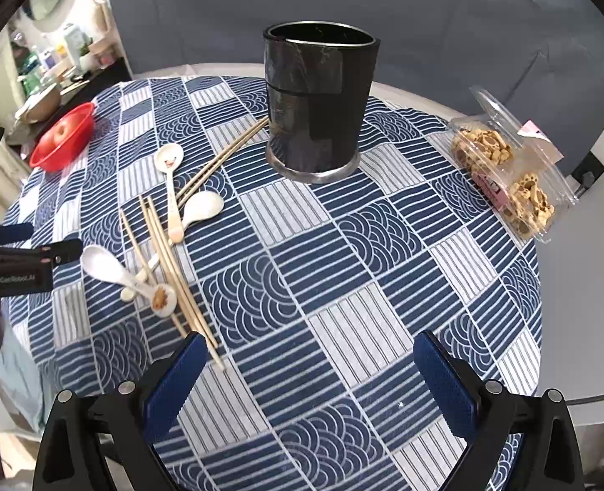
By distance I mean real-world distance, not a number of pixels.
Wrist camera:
Say how far the spot at (x=133, y=164) is from the spot at (x=281, y=452). Tell me briefly.
Roughly 39.7 cm in a straight line.
What's the distance to the spot at (x=273, y=308) from the camera position? Tell me briefly.
About 21.9 cm from the camera.
Between the spot at (x=164, y=240) and the spot at (x=281, y=452), which is at greater depth? Answer in a sentence.
The more distant is the spot at (x=164, y=240).
Quick check: how far is the spot at (x=118, y=103) from the spot at (x=129, y=226)? Tell me briefly.
~40.5 cm
Of the spot at (x=133, y=164) and the spot at (x=311, y=362), which is a longer way from the camera? Answer in a sentence.
The spot at (x=133, y=164) is more distant.
